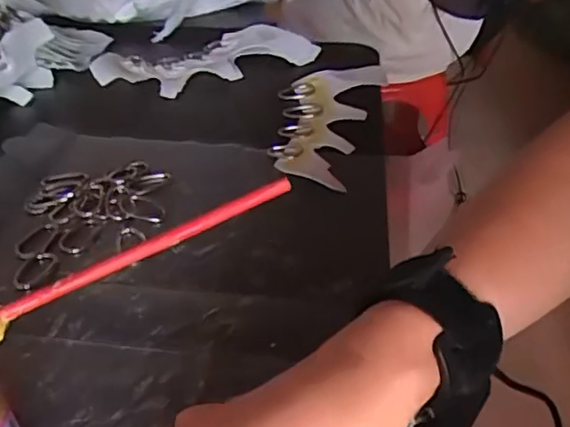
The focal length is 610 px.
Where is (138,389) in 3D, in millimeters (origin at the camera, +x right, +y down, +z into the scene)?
(-74, 89, 306)

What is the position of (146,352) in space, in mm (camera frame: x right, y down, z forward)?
(-75, 75, 326)

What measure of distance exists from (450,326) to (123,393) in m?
0.17

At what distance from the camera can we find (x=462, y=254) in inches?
9.70

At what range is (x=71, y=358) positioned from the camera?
324 mm

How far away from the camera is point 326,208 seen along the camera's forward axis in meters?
0.43

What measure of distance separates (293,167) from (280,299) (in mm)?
131

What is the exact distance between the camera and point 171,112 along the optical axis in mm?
563

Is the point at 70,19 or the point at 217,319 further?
the point at 70,19

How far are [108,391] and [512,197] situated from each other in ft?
0.71

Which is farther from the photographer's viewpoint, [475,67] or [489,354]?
[475,67]

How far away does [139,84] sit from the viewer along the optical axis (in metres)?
0.56

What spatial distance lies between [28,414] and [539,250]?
252 millimetres

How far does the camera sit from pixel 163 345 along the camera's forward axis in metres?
0.33

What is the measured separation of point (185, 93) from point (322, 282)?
0.938ft

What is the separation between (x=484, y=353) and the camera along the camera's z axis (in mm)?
223

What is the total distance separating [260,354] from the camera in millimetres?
322

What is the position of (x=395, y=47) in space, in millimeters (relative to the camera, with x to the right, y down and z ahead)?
(229, -344, 1267)

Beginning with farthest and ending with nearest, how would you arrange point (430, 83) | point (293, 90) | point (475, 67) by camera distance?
point (475, 67) > point (430, 83) > point (293, 90)

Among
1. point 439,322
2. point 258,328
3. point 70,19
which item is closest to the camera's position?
point 439,322

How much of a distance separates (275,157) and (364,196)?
3.20 inches

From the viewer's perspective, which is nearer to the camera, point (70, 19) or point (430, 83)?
point (70, 19)

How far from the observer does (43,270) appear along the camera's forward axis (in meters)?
0.39
